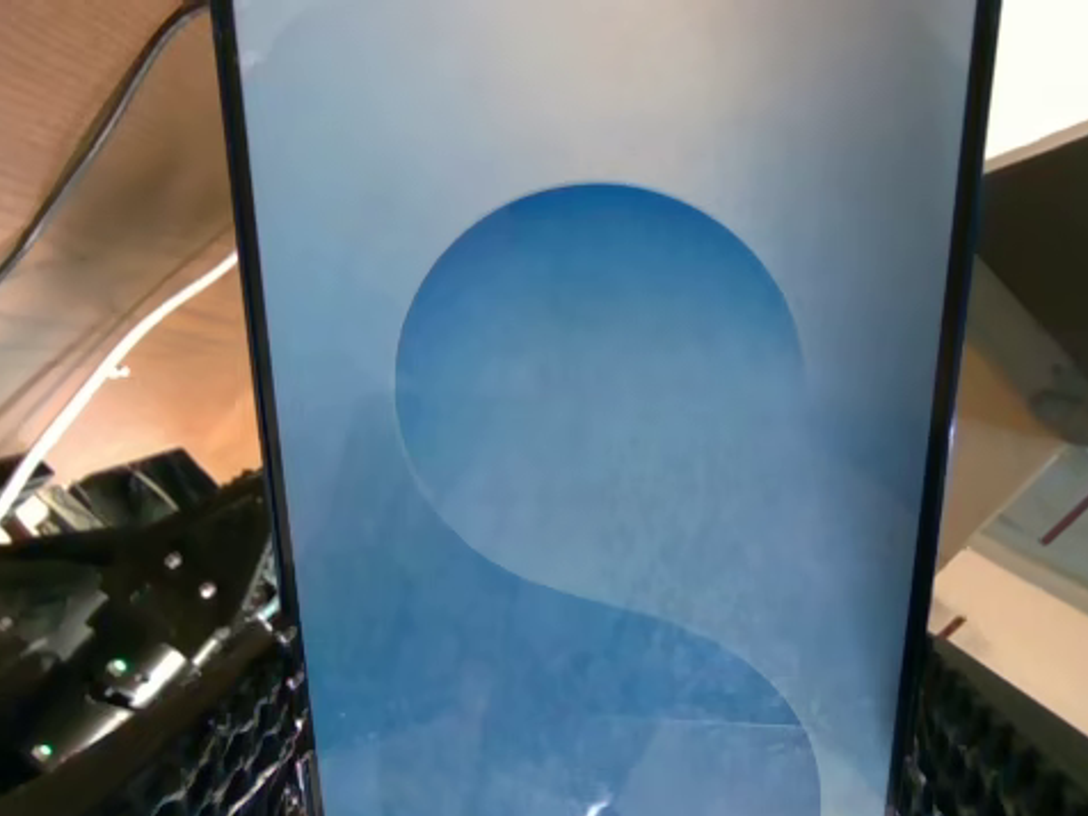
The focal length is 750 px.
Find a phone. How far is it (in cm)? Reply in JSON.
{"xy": [604, 206], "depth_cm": 7.8}
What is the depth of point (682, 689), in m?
0.09
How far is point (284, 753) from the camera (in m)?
0.09
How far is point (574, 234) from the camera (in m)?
0.08
